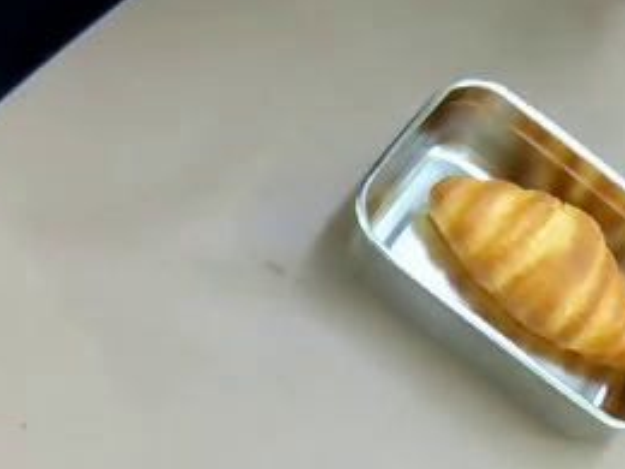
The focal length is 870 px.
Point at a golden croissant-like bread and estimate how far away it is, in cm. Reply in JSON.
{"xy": [530, 251], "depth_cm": 43.9}
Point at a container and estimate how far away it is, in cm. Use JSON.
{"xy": [477, 131], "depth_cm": 46.6}
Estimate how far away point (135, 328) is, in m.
0.406
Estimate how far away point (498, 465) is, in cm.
43.4
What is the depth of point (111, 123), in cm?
44.0
